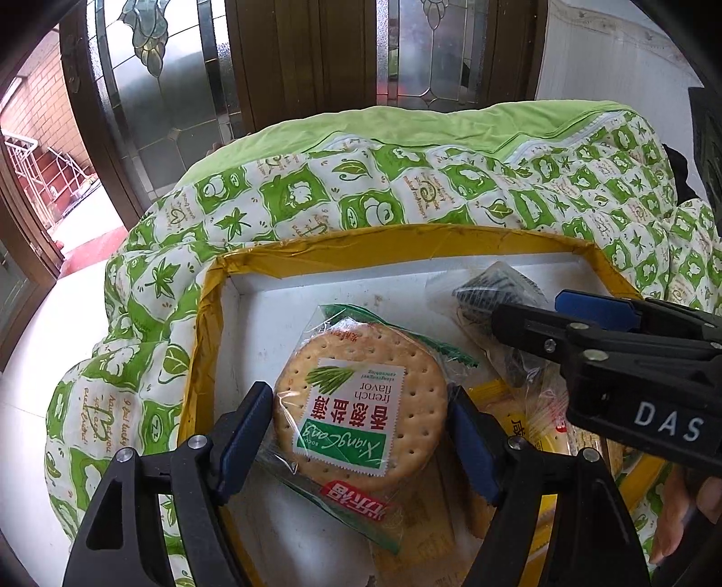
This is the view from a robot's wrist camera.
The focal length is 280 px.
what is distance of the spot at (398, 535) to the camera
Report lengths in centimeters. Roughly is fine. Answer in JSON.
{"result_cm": 9}

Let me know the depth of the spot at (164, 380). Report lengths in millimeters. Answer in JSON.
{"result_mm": 105}

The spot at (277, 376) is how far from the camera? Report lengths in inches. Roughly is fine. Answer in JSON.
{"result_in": 5}

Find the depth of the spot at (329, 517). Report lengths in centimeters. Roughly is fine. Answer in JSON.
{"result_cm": 10}

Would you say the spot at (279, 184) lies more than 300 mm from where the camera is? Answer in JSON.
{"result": false}

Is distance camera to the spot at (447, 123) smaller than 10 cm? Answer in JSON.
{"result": false}

